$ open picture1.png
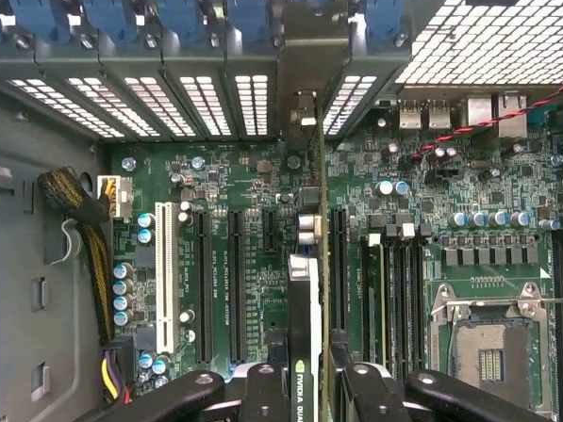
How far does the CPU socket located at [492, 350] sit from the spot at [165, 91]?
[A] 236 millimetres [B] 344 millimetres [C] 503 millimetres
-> A
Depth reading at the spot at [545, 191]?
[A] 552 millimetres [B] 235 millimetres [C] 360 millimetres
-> B
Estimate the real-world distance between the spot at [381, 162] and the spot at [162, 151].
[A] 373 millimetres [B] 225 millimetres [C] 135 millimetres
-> C
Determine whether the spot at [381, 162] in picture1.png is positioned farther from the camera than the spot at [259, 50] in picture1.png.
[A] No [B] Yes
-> B
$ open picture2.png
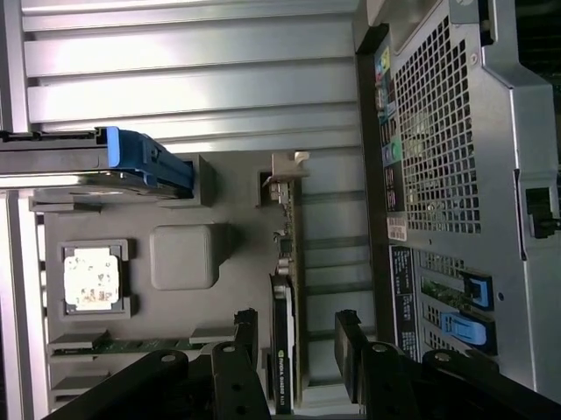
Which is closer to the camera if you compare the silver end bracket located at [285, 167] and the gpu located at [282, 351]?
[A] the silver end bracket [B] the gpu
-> A
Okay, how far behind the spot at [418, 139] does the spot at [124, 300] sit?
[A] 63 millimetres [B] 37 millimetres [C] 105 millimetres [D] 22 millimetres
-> A
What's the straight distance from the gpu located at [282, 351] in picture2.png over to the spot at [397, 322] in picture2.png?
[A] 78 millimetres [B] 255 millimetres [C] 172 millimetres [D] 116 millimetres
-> D
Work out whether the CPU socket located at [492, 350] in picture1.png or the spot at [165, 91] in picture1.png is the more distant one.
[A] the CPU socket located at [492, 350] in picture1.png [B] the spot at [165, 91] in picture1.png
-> A
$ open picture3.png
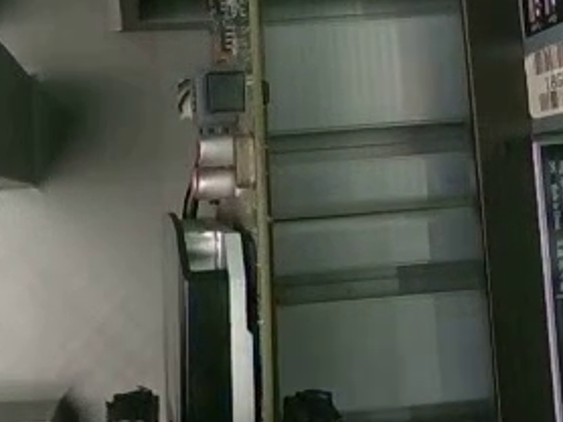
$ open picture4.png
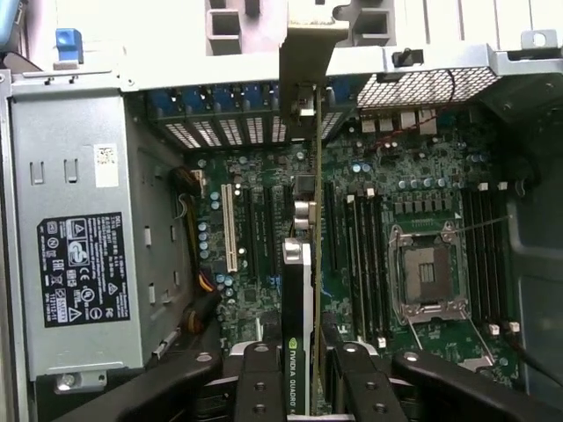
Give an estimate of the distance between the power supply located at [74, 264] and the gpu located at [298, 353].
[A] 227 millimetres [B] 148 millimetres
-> B
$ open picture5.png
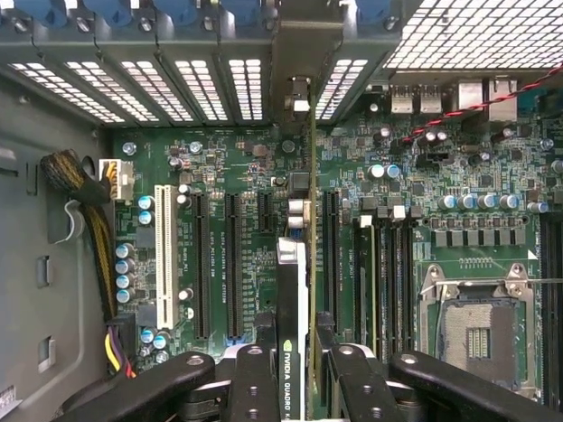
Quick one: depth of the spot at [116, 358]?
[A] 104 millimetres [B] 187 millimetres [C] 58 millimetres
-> B
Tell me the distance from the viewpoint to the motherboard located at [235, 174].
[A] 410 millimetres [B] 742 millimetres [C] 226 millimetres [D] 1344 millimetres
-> C
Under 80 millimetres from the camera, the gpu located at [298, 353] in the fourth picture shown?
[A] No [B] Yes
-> A
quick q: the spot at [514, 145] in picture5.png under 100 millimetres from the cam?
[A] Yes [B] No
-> B
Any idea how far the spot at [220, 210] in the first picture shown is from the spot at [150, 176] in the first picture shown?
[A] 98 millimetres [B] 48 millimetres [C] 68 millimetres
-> B
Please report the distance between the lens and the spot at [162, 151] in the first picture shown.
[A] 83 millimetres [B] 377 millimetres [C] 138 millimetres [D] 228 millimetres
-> D
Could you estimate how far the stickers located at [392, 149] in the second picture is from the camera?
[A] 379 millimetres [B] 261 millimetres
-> B
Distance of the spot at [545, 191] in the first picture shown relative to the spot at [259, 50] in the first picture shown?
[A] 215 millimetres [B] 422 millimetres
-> A
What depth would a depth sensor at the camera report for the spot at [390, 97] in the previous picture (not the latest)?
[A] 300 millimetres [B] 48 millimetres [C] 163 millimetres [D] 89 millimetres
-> A
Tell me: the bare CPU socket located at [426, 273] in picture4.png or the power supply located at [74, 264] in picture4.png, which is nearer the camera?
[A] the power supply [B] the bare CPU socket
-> A
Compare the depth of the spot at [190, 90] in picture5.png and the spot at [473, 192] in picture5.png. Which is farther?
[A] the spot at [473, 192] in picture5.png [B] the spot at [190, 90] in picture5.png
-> A
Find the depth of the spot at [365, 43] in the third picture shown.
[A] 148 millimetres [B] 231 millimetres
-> B
